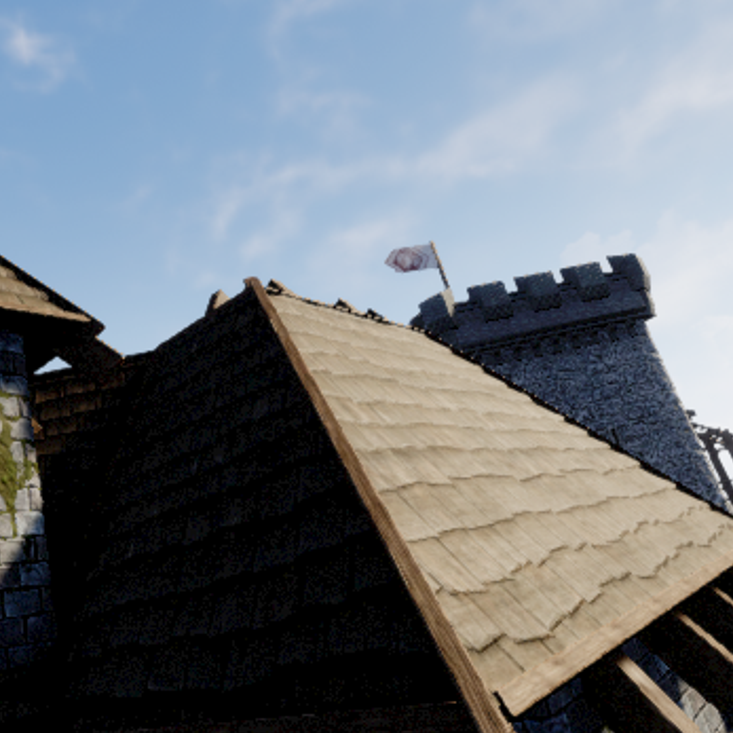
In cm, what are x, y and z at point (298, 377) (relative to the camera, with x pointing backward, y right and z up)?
(-450, -47, -7)

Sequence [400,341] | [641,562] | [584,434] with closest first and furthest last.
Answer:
1. [641,562]
2. [400,341]
3. [584,434]

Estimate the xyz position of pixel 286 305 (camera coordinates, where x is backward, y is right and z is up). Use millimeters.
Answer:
(-5975, -737, 544)

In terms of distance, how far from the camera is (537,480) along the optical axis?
18.1ft

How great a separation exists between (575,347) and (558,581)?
33.0 metres

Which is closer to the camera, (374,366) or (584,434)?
(374,366)

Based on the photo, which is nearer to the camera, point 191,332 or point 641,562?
point 641,562

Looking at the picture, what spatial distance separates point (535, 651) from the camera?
3.08 metres

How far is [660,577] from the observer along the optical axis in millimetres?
5030

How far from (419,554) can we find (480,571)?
0.36 metres

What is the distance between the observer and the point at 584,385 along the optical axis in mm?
35155

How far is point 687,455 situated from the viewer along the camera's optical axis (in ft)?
114

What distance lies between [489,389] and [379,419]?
10.3 feet

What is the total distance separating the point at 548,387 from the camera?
114 feet

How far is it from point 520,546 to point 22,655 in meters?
3.29

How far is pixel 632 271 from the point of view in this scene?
36.9m

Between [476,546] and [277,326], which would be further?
[277,326]

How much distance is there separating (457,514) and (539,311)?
3279 cm

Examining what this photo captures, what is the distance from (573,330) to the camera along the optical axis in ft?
117

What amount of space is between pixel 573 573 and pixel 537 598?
68 centimetres

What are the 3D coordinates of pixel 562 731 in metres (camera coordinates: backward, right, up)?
(-3.46, 0.90, -1.74)

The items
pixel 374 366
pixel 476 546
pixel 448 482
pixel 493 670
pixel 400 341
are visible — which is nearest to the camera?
pixel 493 670

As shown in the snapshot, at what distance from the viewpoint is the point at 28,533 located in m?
4.58
